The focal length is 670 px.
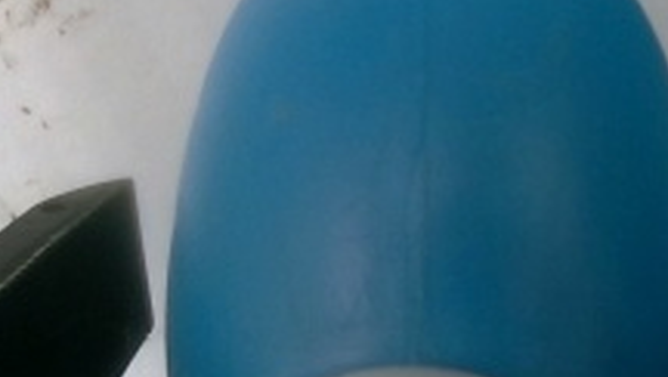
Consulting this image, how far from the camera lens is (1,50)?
9.15 inches

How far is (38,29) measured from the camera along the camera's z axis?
0.227 m

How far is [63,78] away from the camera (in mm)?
231

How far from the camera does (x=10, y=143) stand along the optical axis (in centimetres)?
24.2

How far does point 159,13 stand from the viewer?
0.716ft

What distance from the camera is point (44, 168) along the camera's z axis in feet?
0.797

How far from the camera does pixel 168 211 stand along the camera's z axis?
0.239 meters

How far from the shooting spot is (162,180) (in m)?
0.236
